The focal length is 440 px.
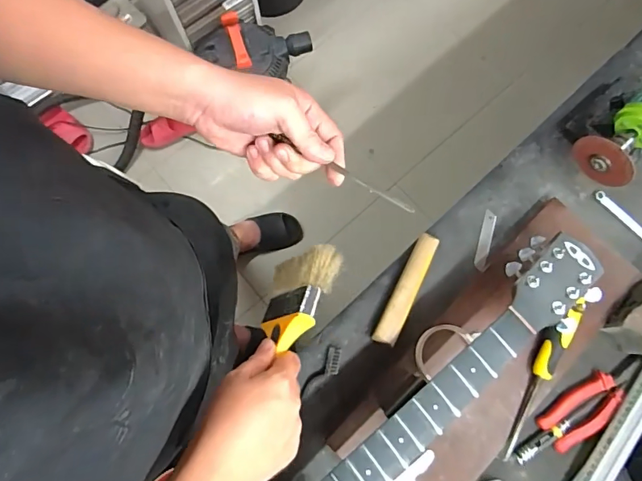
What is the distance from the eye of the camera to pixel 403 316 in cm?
64.4

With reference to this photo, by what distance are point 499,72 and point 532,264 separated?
1.319 meters

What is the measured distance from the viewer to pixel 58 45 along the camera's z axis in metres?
0.353

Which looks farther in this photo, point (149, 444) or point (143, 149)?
point (143, 149)

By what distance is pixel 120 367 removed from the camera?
250mm

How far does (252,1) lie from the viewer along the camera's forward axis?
4.316 ft

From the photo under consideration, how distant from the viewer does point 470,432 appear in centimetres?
61.6

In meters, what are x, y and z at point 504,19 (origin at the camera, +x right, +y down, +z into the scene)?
(0.745, -0.899, 1.686)

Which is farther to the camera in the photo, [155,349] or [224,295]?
[224,295]

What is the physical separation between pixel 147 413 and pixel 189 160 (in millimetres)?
1339

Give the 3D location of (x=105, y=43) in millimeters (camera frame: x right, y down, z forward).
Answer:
(-183, -168, 363)

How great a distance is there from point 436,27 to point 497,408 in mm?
1515

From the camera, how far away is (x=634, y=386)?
24.40 inches

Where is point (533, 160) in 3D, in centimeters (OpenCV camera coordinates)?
(36.2, -13.7, 72.4)

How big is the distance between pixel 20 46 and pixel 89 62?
0.049 meters

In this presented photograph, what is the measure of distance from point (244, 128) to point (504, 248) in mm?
469

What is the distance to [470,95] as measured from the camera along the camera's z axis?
159.7 cm

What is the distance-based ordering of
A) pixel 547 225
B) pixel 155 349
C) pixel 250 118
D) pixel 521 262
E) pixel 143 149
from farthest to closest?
pixel 143 149, pixel 547 225, pixel 521 262, pixel 250 118, pixel 155 349

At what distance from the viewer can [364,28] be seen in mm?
1648

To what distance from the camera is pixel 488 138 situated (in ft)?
5.383

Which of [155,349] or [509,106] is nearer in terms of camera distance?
[155,349]

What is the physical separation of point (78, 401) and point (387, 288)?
513mm

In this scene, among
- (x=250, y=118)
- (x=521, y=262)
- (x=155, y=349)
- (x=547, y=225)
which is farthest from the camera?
(x=547, y=225)
